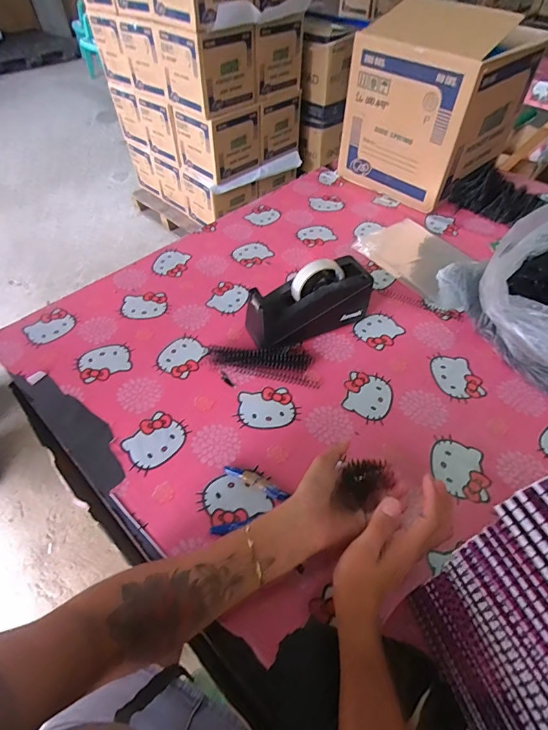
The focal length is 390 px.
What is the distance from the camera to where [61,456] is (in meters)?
0.54

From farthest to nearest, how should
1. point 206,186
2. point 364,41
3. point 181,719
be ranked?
point 206,186 > point 364,41 > point 181,719

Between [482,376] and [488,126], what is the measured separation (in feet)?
2.03

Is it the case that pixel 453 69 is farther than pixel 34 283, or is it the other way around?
pixel 34 283

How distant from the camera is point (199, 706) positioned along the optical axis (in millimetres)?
521

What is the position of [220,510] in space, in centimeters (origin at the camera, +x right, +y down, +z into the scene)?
(-6.6, 18.0, 48.2)

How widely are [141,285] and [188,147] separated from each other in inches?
66.16

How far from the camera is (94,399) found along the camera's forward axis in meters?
0.59

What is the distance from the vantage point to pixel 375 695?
32.4 centimetres

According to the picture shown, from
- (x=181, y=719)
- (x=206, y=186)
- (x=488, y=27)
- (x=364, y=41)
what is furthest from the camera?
(x=206, y=186)

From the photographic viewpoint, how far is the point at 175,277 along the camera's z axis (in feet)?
2.56

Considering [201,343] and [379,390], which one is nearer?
[379,390]

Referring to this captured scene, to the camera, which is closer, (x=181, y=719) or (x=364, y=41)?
(x=181, y=719)

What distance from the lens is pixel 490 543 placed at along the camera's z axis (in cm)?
25.9

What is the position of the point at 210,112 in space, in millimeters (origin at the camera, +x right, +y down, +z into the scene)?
(-298, -1195, 1843)

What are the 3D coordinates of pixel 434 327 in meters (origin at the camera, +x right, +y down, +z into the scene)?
(0.280, -0.066, 0.682)

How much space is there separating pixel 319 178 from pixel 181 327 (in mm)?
646

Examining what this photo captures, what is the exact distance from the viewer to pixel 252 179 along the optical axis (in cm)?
218.9

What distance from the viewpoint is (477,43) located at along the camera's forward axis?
70.6 centimetres

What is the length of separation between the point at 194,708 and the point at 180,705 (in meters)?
0.02

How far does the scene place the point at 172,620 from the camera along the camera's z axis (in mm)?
356

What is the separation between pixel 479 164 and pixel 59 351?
1.03 m

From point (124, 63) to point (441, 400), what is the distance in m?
2.51
